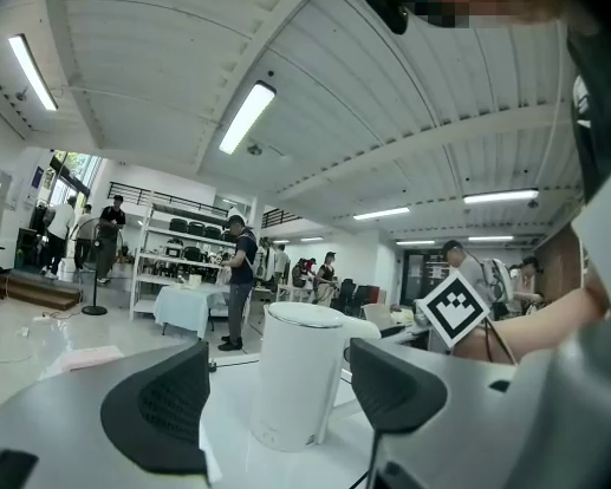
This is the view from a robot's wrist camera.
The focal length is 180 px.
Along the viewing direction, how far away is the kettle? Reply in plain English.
Depth: 20 cm.
